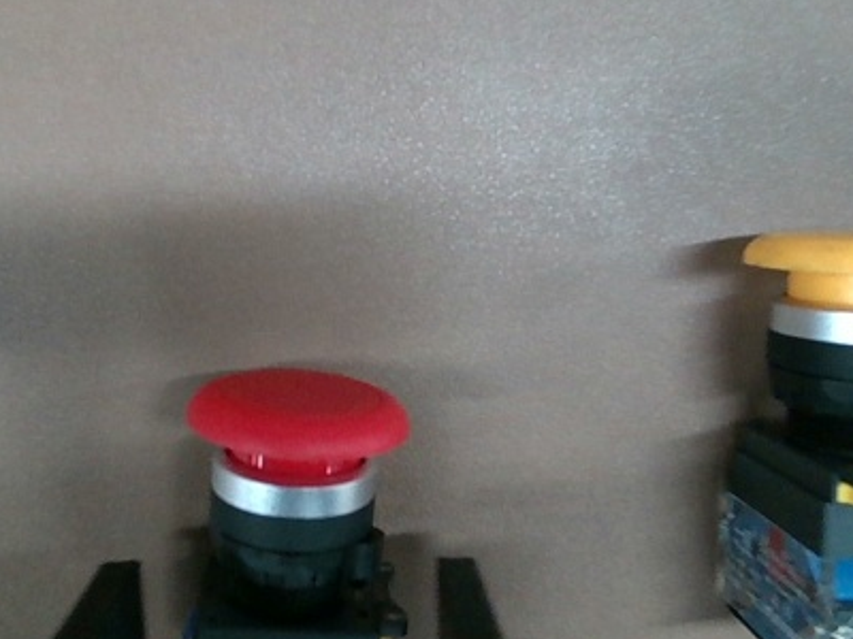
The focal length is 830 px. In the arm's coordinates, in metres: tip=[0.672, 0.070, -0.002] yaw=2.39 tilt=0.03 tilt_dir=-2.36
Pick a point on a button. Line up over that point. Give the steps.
Button: at (291, 582)
Spot straight below the gripper: (287, 597)
Offset right in the picture: about 0.002 m
Offset up in the picture: about 0.013 m
Picture right, in the arm's axes = (cos(yaw), sin(yaw)) = (cos(2.39), sin(2.39)) = (-0.731, 0.683)
Picture up, in the arm's axes = (-sin(yaw), cos(yaw)) = (-0.683, -0.731)
Move = offset right * picture right + offset up * picture up = 0.002 * (-0.731, 0.683) + 0.013 * (-0.683, -0.731) = (-0.010, -0.008) m
New position = tip + move = (0.672, 0.070) + (-0.010, -0.008) = (0.662, 0.062) m
Length of the move = sqrt((-0.010)^2 + (-0.008)^2) = 0.013 m
Lined up to begin with (within 0.02 m)? 0.013 < 0.02, so yes
